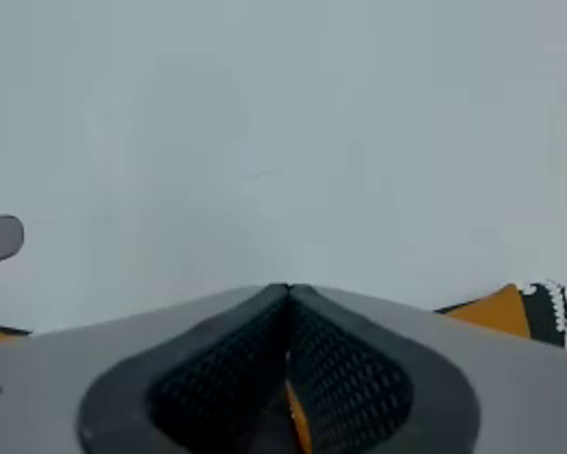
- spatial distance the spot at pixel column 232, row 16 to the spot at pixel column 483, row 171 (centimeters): 69
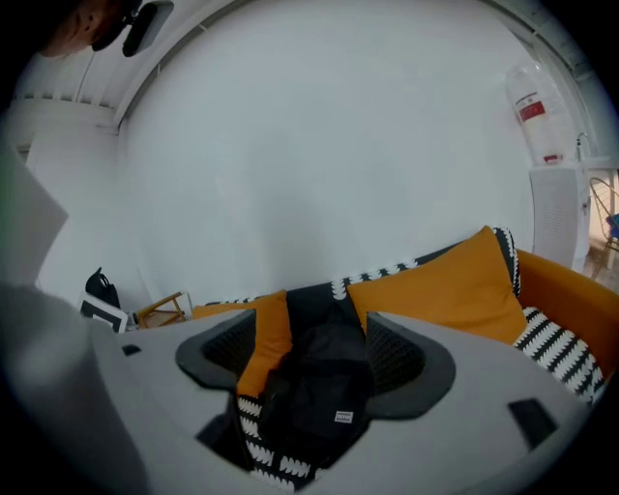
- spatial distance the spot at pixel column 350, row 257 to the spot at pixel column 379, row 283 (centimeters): 14
